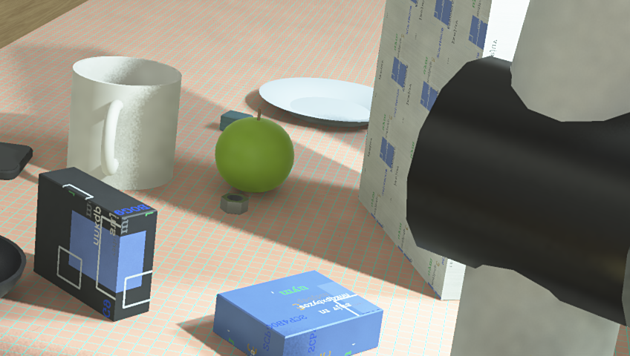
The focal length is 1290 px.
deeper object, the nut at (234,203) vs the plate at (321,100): plate
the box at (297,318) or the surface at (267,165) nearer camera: box at (297,318)
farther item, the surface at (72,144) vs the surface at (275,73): surface at (275,73)
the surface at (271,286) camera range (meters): 0.83
